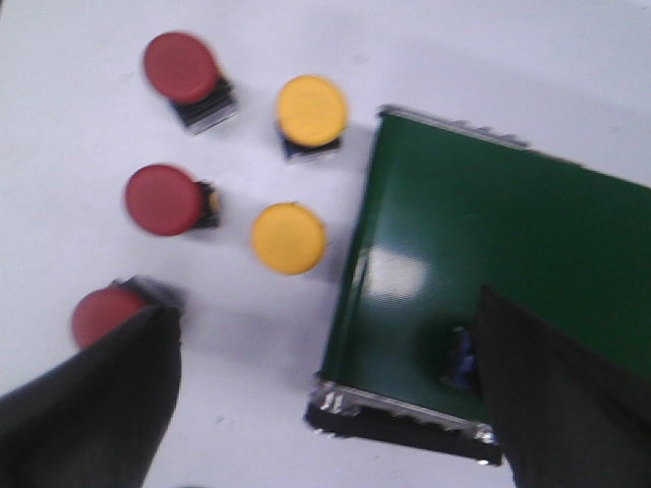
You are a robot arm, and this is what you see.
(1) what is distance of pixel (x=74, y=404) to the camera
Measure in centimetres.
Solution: Maybe 7.2 centimetres.
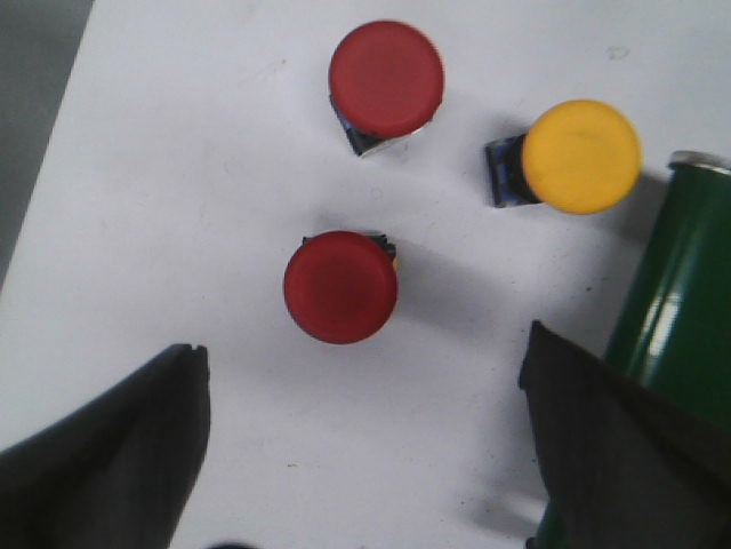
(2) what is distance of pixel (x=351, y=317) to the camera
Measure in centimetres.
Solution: Maybe 18.8 centimetres.
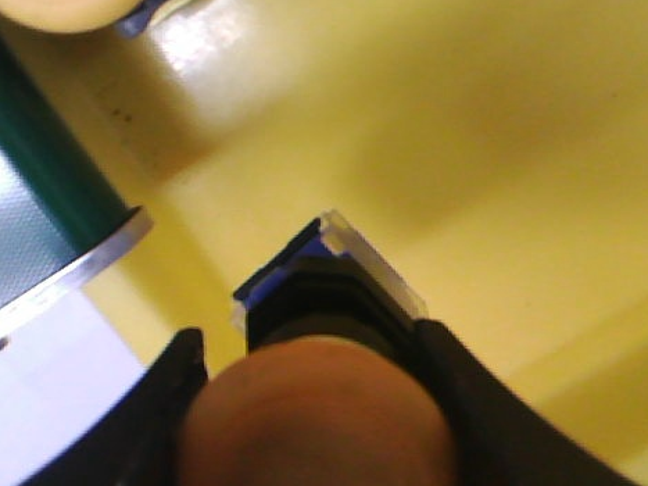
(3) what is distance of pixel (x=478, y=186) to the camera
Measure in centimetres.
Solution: Maybe 21.2 centimetres.
